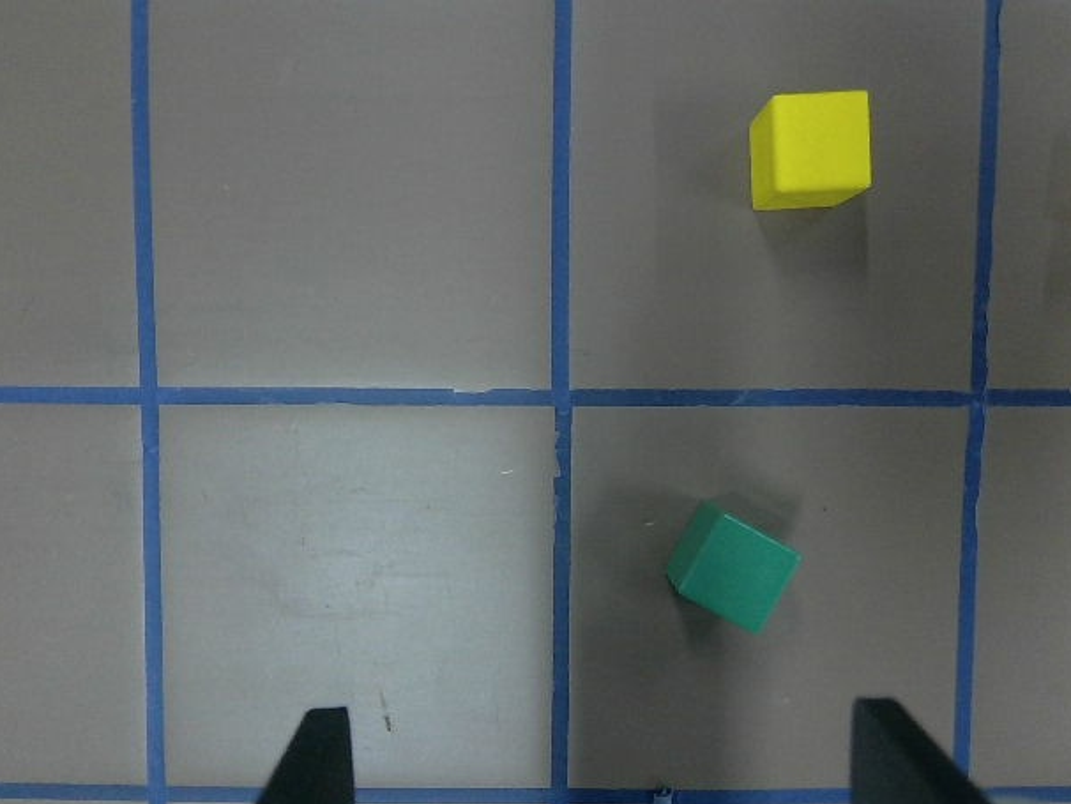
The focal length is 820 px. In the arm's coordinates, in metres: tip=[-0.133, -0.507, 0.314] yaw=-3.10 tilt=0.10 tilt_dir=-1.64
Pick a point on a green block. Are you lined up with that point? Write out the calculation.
Green block: pixel (729, 566)
Where the gripper would land: (552, 517)
Gap right in the picture ≈ 0.091 m
Gap up in the picture ≈ -0.021 m
Picture right, in the arm's axes = (cos(yaw), sin(yaw)) = (cos(-3.10), sin(-3.10)) = (-0.999, -0.042)
Picture up, in the arm's axes = (-sin(yaw), cos(yaw)) = (0.042, -0.999)
Move = gap right * picture right + gap up * picture up = 0.091 * (-0.999, -0.042) + (-0.021) * (0.042, -0.999) = (-0.092, 0.017) m
New position = tip + move = (-0.133, -0.507) + (-0.092, 0.017) = (-0.225, -0.490) m
Distance to move = sqrt((-0.092)^2 + 0.017^2) = 0.094 m
Lined up (within 0.02 m)? 0.094 >= 0.02, so no
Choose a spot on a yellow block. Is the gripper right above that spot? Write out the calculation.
Yellow block: pixel (812, 140)
Where the gripper would land: (552, 517)
Gap right in the picture ≈ 0.135 m
Gap up in the picture ≈ 0.198 m
Picture right, in the arm's axes = (cos(yaw), sin(yaw)) = (cos(-3.10), sin(-3.10)) = (-0.999, -0.042)
Picture up, in the arm's axes = (-sin(yaw), cos(yaw)) = (0.042, -0.999)
Move = gap right * picture right + gap up * picture up = 0.135 * (-0.999, -0.042) + 0.198 * (0.042, -0.999) = (-0.127, -0.203) m
New position = tip + move = (-0.133, -0.507) + (-0.127, -0.203) = (-0.260, -0.710) m
Distance to move = sqrt((-0.127)^2 + (-0.203)^2) = 0.239 m
Lined up (within 0.02 m)? 0.239 >= 0.02, so no
